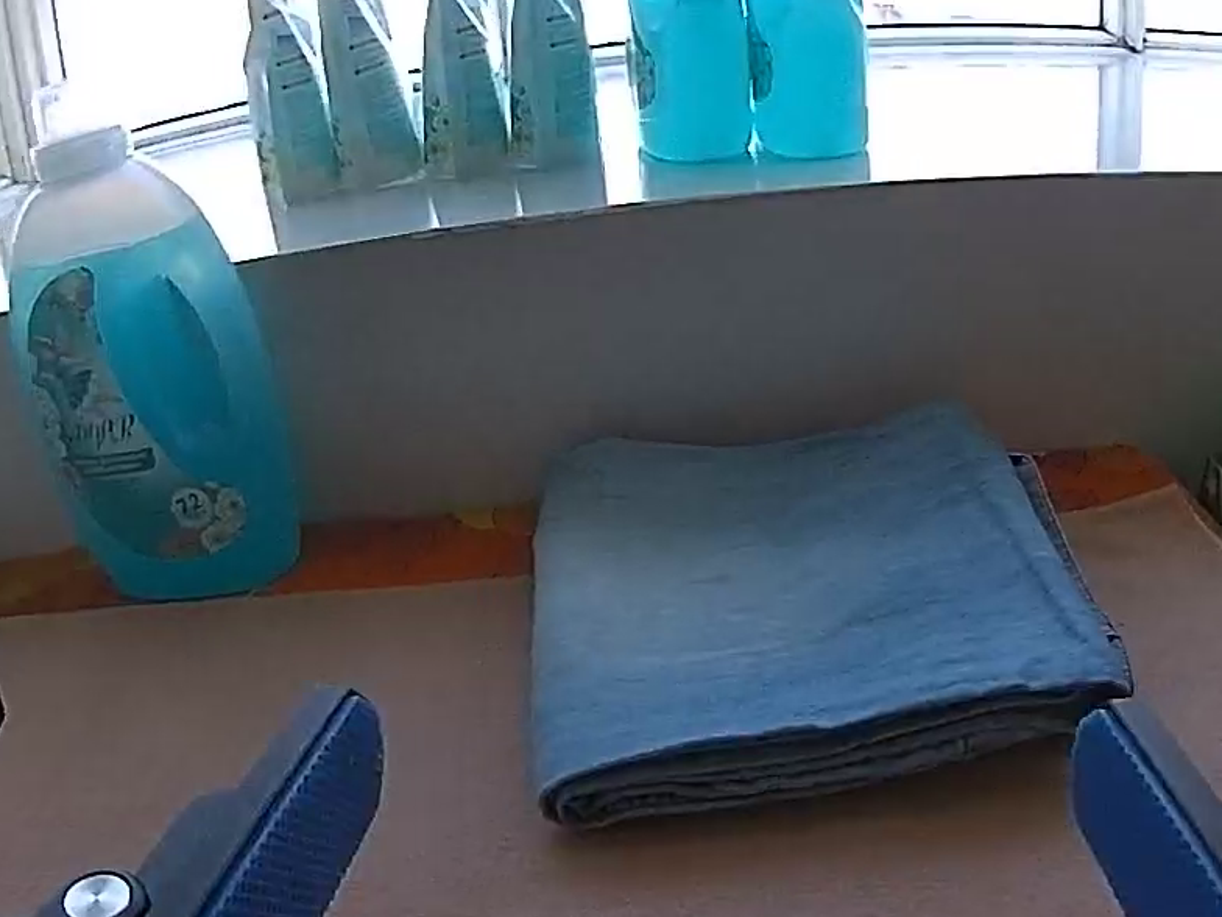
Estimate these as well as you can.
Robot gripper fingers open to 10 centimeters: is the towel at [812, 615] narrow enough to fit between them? no
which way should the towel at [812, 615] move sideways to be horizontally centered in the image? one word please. left
